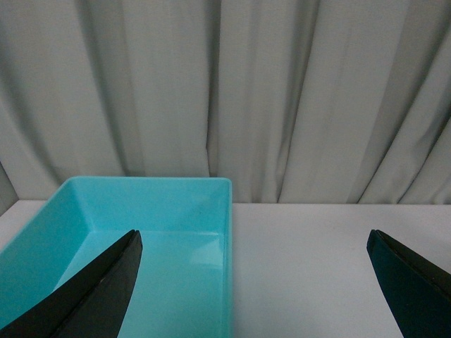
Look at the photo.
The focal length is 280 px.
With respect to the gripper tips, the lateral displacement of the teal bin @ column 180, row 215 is 79 mm to the left.
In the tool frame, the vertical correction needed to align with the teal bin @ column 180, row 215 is 210 mm down.
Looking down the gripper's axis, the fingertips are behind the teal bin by 274 mm.
